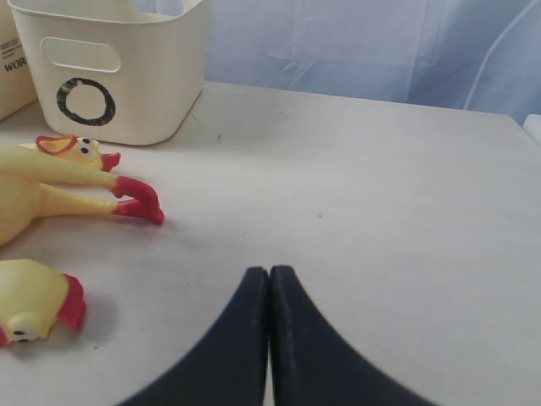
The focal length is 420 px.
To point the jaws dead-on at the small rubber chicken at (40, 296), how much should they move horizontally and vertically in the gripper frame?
You'd move 147mm to the left and 91mm down.
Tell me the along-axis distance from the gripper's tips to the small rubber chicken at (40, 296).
Estimated 132mm.
